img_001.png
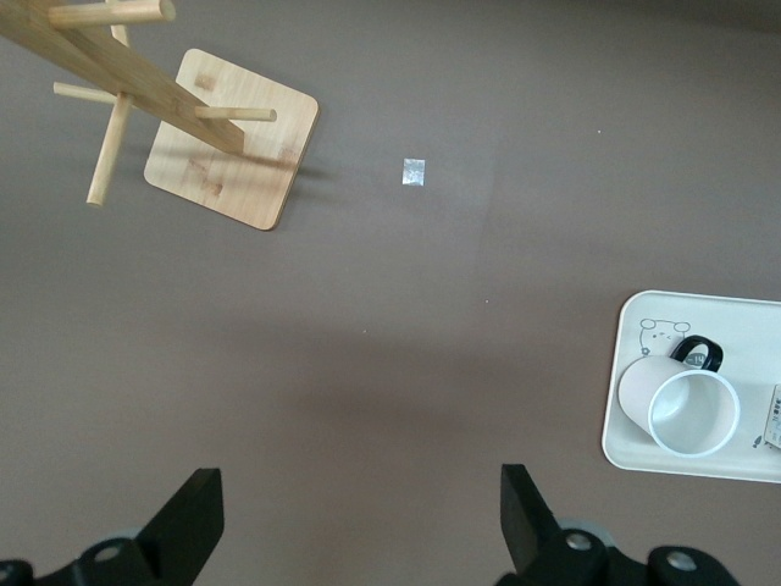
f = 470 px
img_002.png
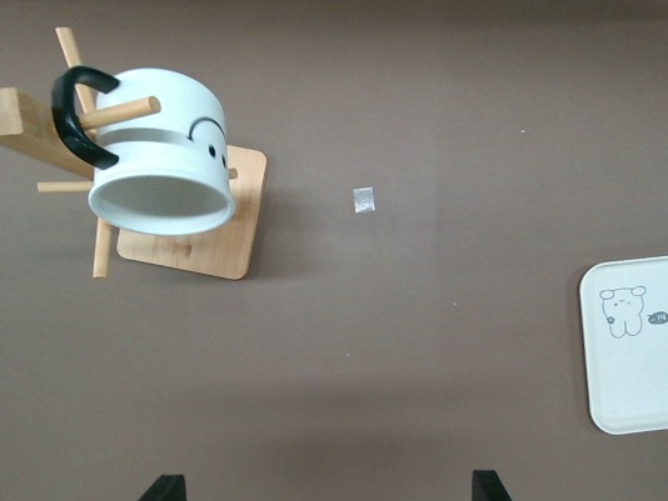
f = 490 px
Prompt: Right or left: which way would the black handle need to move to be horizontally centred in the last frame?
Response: right

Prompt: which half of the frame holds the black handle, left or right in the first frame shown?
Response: right

